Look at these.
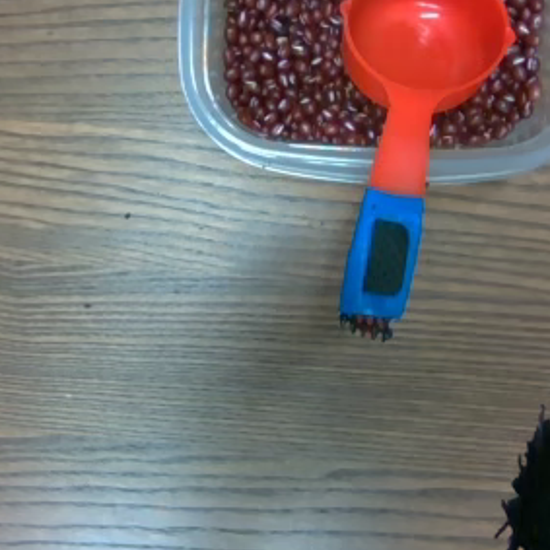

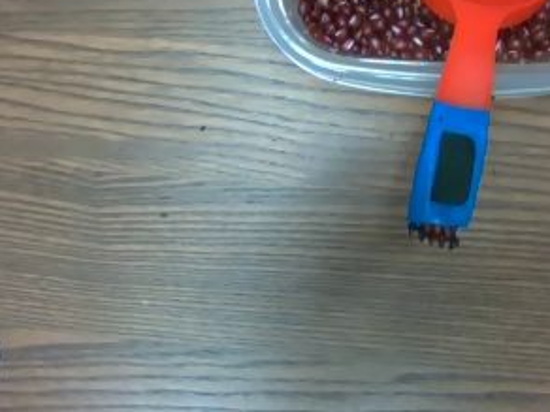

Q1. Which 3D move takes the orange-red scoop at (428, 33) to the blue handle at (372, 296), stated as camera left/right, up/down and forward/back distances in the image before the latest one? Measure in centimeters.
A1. 3.7 cm left; 10.6 cm down; 5.2 cm back

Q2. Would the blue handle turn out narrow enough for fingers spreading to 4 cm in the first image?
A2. yep

